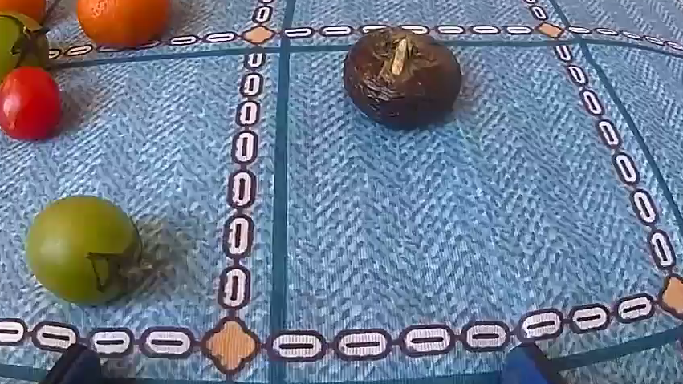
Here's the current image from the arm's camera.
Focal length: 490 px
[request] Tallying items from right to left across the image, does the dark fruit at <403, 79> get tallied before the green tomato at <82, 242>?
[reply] Yes.
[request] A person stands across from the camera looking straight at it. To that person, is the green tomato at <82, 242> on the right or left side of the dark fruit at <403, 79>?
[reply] Right.
